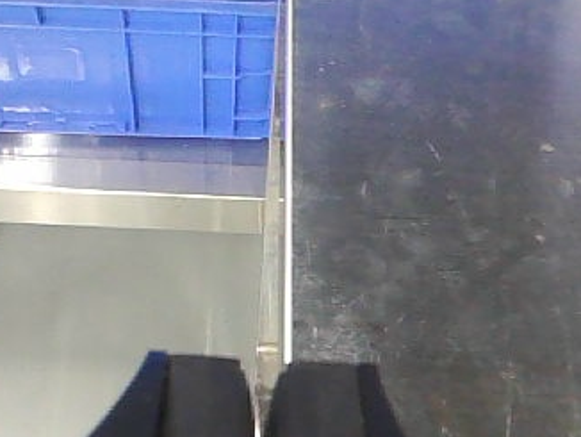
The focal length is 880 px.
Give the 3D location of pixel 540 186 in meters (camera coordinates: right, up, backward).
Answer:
(0.085, 0.011, -0.310)

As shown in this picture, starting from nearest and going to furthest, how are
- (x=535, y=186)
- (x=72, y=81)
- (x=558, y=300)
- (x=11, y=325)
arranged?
(x=558, y=300)
(x=535, y=186)
(x=72, y=81)
(x=11, y=325)

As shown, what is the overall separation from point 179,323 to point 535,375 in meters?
0.934

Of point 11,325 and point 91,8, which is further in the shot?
point 11,325

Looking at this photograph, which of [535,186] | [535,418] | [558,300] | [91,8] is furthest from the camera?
[91,8]

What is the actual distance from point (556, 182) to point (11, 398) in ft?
3.052

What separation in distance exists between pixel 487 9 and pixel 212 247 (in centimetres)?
91.5

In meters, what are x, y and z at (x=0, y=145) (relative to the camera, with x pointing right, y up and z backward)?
(-0.268, 0.068, -0.807)

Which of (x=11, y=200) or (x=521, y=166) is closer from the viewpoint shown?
(x=521, y=166)

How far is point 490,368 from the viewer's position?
0.269 metres

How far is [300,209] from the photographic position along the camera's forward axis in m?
0.293

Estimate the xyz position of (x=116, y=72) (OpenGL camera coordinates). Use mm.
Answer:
(-149, 125, -751)

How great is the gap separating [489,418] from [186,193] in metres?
0.552

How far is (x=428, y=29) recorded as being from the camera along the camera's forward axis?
0.349m

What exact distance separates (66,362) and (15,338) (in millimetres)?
80

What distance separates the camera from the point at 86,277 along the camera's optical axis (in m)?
1.203

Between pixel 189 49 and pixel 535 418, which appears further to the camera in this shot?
pixel 189 49

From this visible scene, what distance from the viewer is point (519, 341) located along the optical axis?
0.276 metres

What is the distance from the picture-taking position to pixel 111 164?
801 millimetres

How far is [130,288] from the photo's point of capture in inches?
47.18

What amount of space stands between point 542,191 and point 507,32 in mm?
76

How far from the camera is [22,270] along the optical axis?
120.4cm

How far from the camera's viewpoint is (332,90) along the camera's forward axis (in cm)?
32.5
